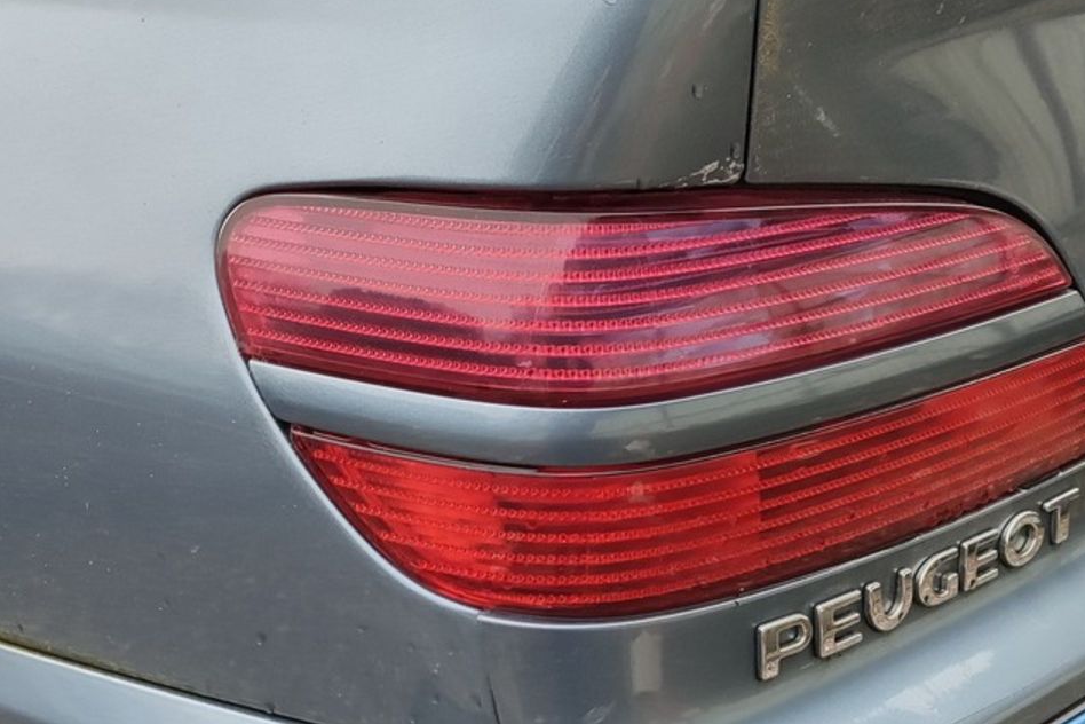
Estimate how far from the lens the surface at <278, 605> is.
Measured from the camera, the surface at <278, 605> is 1.28m away.
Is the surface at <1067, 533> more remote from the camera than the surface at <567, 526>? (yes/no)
yes
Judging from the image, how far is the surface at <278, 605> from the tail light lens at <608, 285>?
The 3D distance between the surface at <278, 605> and the tail light lens at <608, 285> comes to 0.25m.
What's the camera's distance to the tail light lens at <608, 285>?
The tail light lens at <608, 285> lies at roughly 1.21m from the camera.
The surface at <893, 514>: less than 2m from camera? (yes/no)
yes
